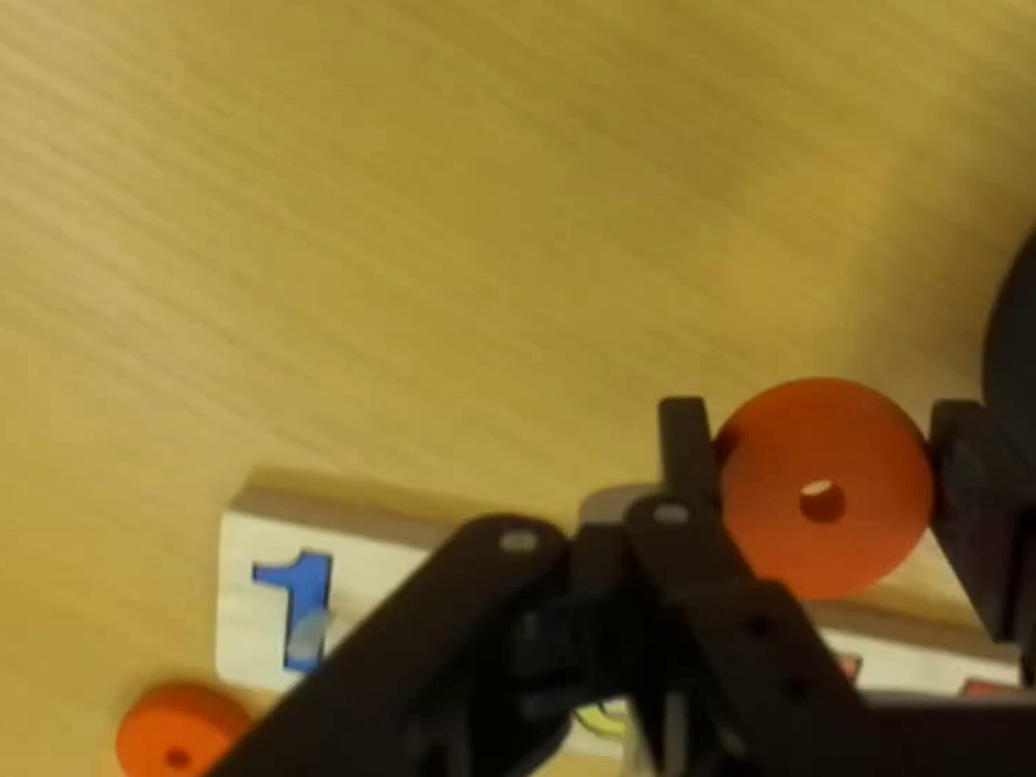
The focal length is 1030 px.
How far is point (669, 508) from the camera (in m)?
0.127
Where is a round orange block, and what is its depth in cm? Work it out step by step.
Pixel: (780, 489)
Edge pixels: (815, 379), (838, 599)
Apparent span = √((838 - 815)² + (599 - 379)²) = 221 px
True span ≈ 3.5 cm
Distance = focal length · true span / apparent span = 1030 · 3.5 / 221 = 16.3 cm
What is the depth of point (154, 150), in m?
0.219
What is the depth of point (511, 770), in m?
0.114
